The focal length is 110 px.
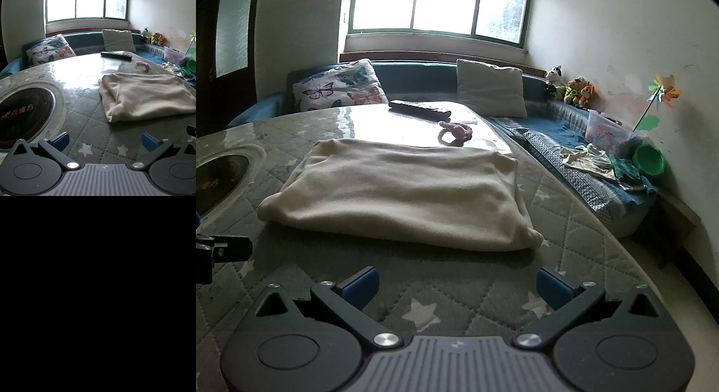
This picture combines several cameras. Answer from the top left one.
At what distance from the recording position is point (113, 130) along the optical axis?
0.634ft

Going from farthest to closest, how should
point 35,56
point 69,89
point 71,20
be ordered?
point 71,20, point 35,56, point 69,89

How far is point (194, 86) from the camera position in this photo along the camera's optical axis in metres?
1.021

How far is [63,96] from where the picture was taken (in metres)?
0.278

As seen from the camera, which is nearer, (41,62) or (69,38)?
(41,62)

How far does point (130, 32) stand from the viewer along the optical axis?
1.760 meters

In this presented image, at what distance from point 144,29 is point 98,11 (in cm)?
117.1

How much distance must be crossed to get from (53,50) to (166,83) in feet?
4.742

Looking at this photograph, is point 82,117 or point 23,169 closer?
point 23,169

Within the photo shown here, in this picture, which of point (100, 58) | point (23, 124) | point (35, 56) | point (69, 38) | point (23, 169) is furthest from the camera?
point (69, 38)

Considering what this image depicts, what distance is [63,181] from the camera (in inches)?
1.73

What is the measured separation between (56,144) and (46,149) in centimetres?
2.8

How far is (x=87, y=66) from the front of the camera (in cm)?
44.4

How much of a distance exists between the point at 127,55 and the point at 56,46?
3.994 ft

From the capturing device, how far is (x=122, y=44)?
1.768 metres

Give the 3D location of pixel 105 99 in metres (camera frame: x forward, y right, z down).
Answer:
(0.252, 0.017, 0.002)

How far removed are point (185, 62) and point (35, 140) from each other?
1.887 meters

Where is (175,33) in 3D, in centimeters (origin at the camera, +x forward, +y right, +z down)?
(136.5, 131.5, -117.4)

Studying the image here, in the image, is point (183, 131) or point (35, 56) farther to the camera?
point (35, 56)

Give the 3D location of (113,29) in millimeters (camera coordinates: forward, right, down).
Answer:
(2216, 314, -1592)

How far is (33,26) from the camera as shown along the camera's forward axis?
130.7 centimetres

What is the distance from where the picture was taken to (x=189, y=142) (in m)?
0.070

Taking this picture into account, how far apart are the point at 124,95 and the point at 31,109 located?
22.8 centimetres
